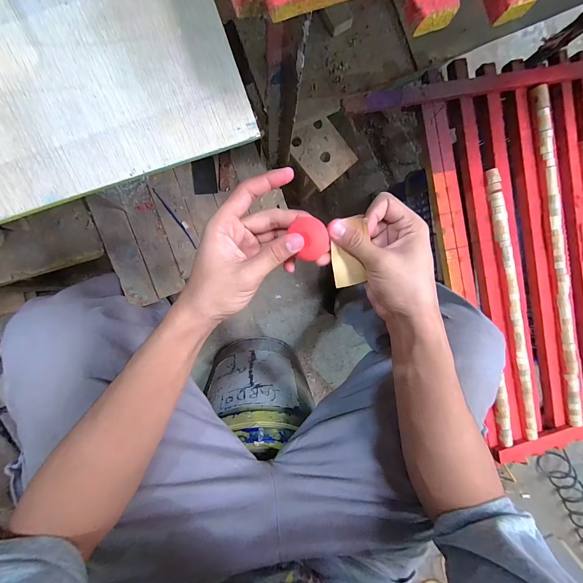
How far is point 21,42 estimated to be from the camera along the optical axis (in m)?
0.163

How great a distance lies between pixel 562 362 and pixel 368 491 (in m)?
0.412

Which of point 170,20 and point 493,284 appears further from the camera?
point 493,284

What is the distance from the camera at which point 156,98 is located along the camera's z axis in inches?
6.71

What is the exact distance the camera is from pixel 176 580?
0.960 feet

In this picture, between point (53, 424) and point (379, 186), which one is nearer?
point (53, 424)

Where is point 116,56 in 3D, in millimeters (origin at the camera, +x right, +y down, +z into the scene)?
(-105, -142, 167)

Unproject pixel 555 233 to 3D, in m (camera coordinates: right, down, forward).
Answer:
(0.421, -0.092, 0.442)

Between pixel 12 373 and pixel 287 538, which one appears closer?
pixel 12 373

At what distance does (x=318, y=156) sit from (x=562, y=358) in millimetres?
546

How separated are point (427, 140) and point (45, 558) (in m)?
0.614

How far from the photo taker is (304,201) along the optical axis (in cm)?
79.7

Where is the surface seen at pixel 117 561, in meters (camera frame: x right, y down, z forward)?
(-0.180, 0.279, 0.286)

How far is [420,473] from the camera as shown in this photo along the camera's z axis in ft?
0.946

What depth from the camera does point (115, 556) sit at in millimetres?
286

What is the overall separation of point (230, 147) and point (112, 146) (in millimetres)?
71

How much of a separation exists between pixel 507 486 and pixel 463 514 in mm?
1066

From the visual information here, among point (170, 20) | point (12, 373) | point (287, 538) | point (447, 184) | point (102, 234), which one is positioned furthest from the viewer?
point (102, 234)

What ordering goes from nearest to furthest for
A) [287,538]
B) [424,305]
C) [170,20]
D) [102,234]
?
[170,20], [424,305], [287,538], [102,234]

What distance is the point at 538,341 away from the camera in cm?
48.0

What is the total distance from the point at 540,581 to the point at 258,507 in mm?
249

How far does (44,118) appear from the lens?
16.7 centimetres

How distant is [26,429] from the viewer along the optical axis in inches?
10.68
